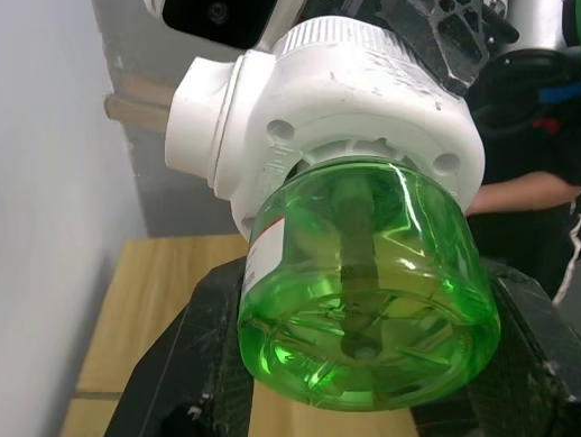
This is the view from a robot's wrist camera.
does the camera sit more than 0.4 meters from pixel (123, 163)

Yes

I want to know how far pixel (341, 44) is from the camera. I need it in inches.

Somewhere near 3.6 inches.

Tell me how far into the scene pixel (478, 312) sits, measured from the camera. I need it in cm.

Its depth is about 6.3 centimeters.

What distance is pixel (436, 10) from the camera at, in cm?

Around 9.8 centimeters.

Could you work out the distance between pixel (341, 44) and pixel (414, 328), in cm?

Looks like 5.9 centimeters.

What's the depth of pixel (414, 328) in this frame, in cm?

Roughly 6.6 centimeters from the viewpoint.

